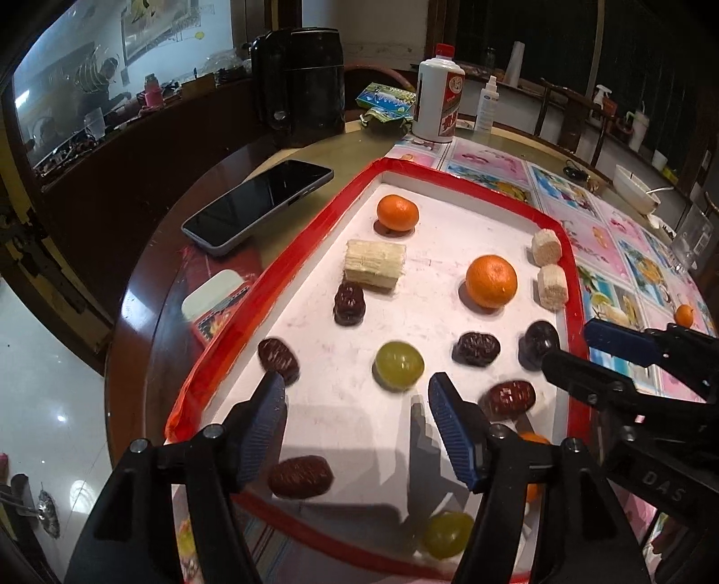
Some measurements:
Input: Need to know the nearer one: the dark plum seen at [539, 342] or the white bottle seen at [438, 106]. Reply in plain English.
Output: In this photo, of the dark plum seen at [539, 342] and the white bottle seen at [438, 106], the one closer to the camera is the dark plum.
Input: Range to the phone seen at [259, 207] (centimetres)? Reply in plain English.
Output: The estimated depth of the phone seen at [259, 207] from the camera is 23.8cm.
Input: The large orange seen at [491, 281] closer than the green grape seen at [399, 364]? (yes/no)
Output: no
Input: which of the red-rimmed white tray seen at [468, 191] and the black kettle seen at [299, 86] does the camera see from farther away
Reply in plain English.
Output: Between the black kettle seen at [299, 86] and the red-rimmed white tray seen at [468, 191], the one that lies farther from the camera is the black kettle.
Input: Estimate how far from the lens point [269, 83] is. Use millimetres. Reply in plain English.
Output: In camera coordinates, point [269, 83] has a depth of 316mm.
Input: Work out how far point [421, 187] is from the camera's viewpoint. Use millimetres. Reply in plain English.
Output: Point [421, 187] is at a depth of 262mm.
